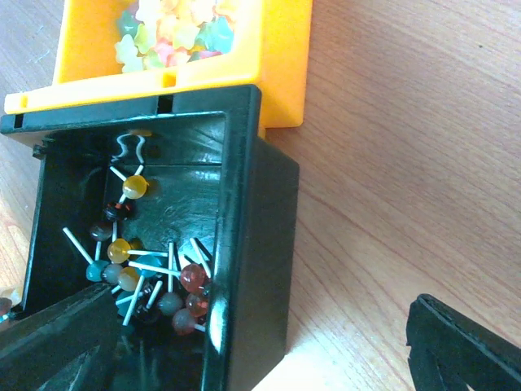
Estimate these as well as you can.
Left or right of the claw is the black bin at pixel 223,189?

left

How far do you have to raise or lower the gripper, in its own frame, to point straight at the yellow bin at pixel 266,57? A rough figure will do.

up: 0.07m

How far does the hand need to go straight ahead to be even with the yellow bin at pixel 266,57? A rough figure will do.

about 0.04m

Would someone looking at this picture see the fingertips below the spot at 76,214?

yes

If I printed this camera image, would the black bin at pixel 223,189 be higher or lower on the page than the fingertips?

higher

